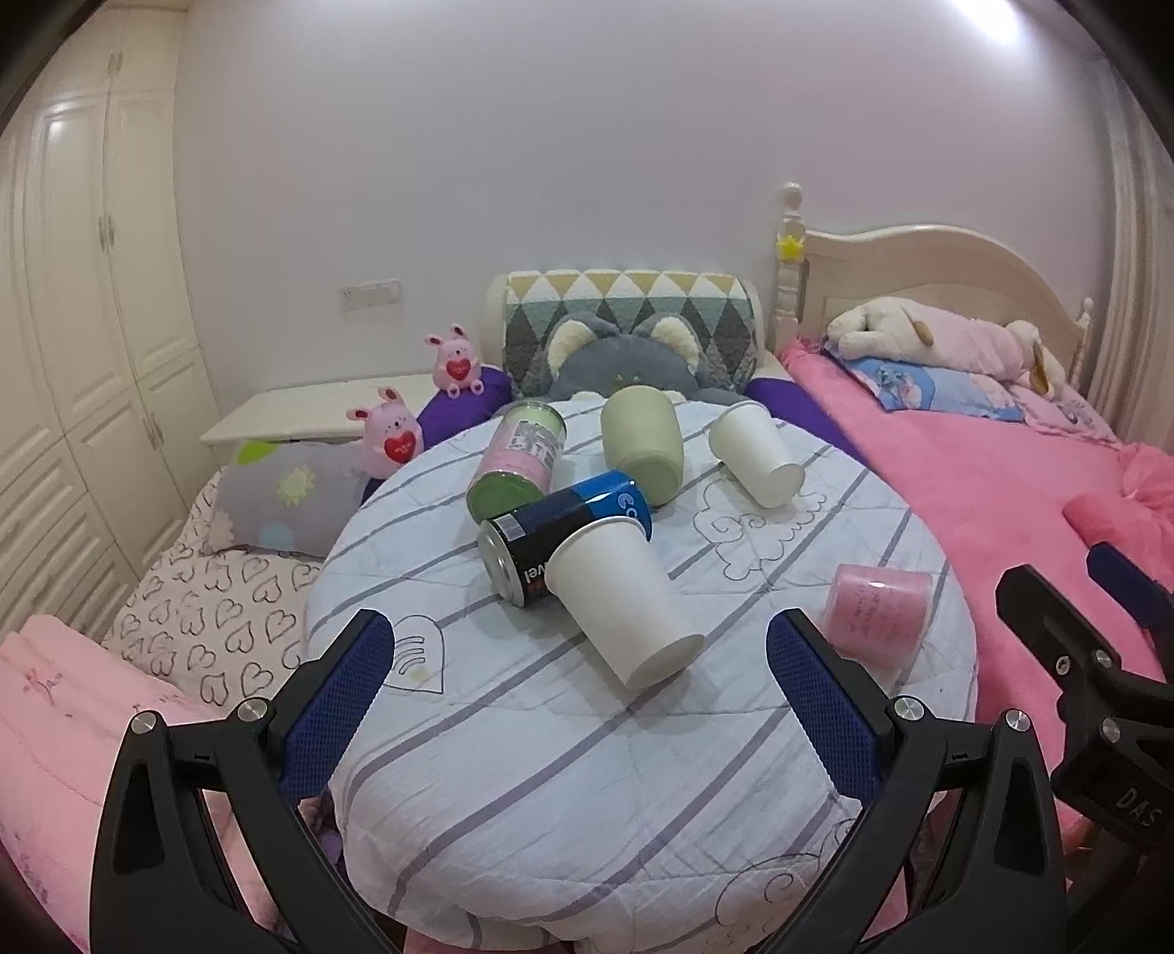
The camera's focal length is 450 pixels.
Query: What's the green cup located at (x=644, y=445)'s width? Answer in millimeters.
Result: 72 mm, roughly.
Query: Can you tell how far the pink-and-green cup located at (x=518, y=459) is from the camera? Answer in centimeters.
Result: It's 35.1 cm away.
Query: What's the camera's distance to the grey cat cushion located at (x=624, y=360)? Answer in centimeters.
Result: Roughly 99.2 cm from the viewpoint.
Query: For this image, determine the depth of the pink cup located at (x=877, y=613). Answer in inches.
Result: The camera is 8.7 in from the pink cup located at (x=877, y=613).
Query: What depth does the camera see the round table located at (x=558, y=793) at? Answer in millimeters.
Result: 191 mm or so.
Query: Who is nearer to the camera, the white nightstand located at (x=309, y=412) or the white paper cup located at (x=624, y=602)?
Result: The white paper cup is nearer the lens.
